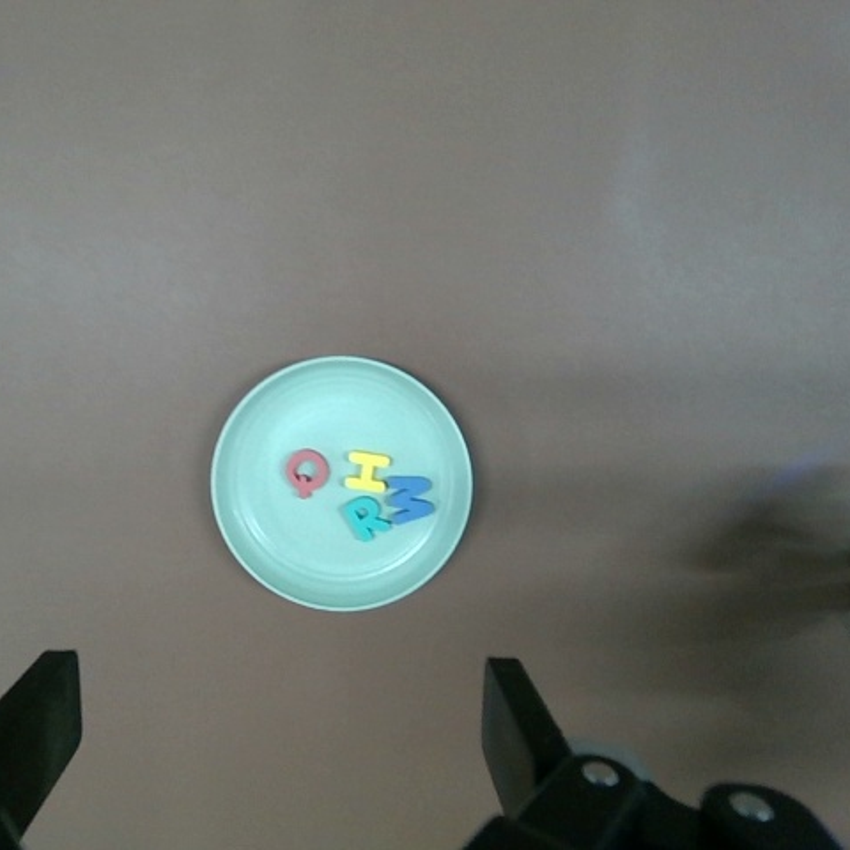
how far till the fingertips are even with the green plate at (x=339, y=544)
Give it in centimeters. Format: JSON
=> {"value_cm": 38.5}
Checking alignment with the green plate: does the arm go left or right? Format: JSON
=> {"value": "right"}
